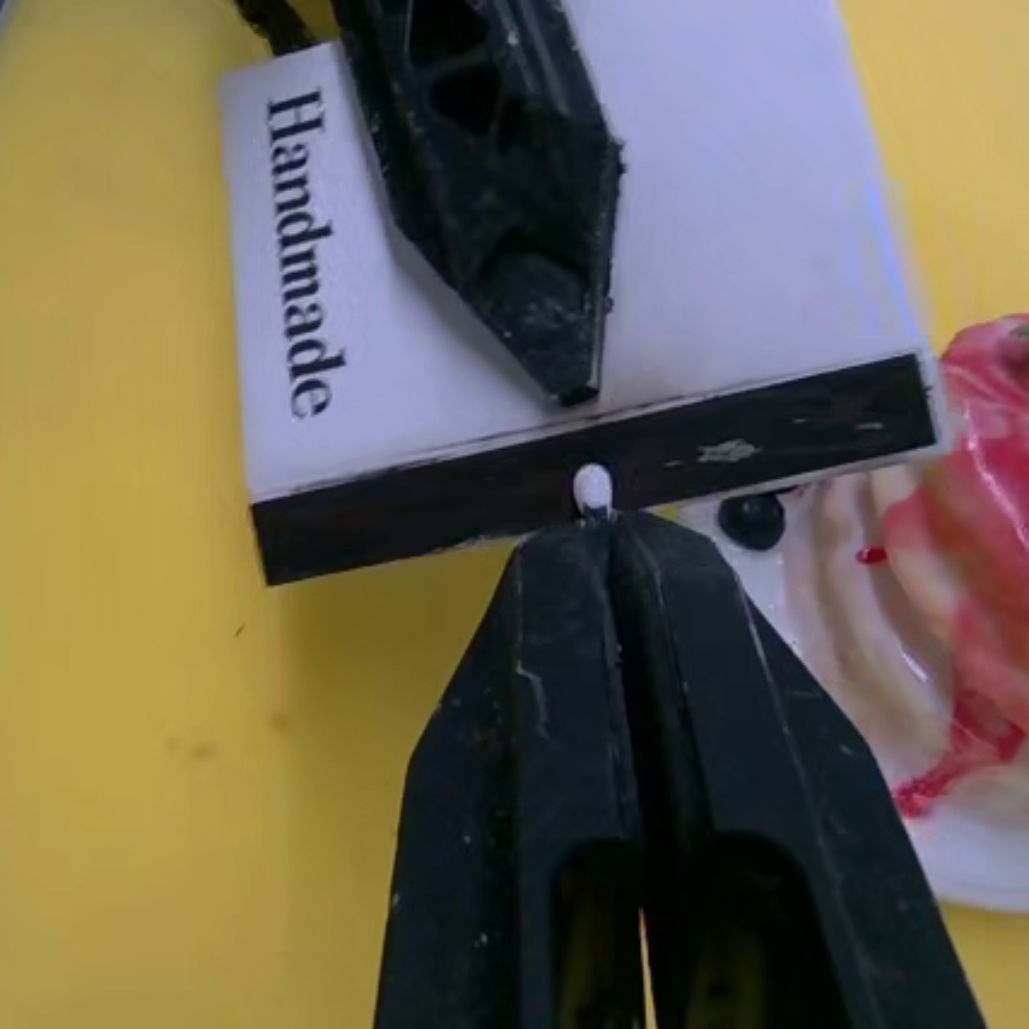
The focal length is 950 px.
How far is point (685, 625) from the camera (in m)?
0.073
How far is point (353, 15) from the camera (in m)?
0.119
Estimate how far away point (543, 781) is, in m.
0.061
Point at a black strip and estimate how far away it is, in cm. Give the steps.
Location: (863, 413)
Edges: (260, 546), (926, 399)
Size in pixels = √((926 - 260)² + (546 - 399)²) = 682 px
True size ≈ 8.0 cm
Depth = focal length · true size / size in pixels = 950 · 8.0 / 682 = 11.1 cm
